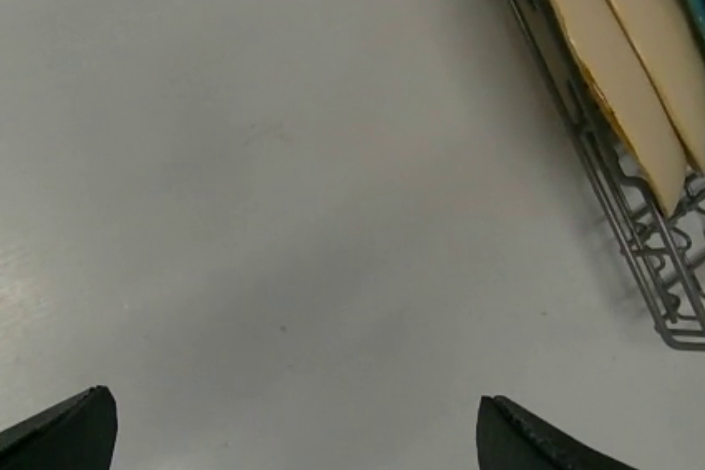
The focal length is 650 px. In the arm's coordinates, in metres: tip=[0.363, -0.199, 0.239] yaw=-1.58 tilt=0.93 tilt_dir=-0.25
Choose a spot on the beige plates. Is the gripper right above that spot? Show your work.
Beige plates: pixel (637, 48)
Where the gripper would land: (187, 360)
Gap right in the picture ≈ 0.181 m
Gap up in the picture ≈ 0.145 m
Picture right, in the arm's axes = (cos(yaw), sin(yaw)) = (cos(-1.58), sin(-1.58)) = (-0.009, -1.000)
Picture up, in the arm's axes = (-sin(yaw), cos(yaw)) = (1.000, -0.009)
Move = gap right × picture right + gap up × picture up = 0.181 × (-0.009, -1.000) + 0.145 × (1.000, -0.009) = (0.143, -0.182) m
Target = tip + move = (0.363, -0.199) + (0.143, -0.182) = (0.506, -0.381) m
Distance to move = √(0.143² + (-0.182)²) = 0.231 m
Lined up (within 0.02 m)? 0.231 ≥ 0.02, so no
